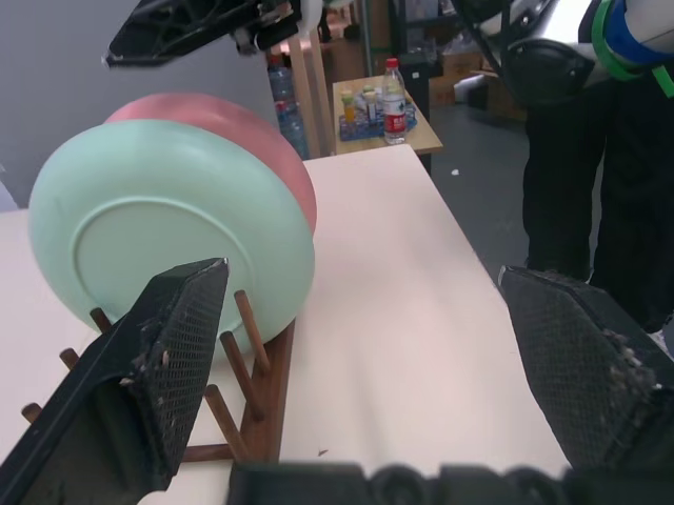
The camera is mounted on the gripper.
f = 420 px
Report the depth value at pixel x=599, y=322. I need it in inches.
2.7in.

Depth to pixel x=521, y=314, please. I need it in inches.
Its depth is about 3.7in.

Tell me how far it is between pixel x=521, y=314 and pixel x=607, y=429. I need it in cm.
My estimate is 3.1cm.

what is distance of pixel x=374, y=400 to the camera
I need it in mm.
Roughly 292mm from the viewpoint.

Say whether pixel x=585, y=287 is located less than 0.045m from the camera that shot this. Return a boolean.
False

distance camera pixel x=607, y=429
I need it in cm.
Its depth is about 6.5cm.

